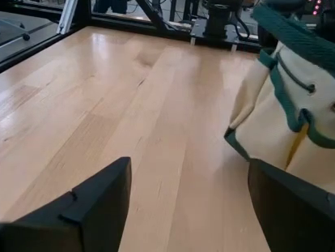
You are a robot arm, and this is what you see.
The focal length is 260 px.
Is it a move to the right to line the TCP up with the bag seen at x=331, y=134?
Answer: yes
Project the fingertip-to-bag seen at x=331, y=134 vector onto the approach axis: how long is it? No need to be exact.
Answer: Close to 0.08 m.
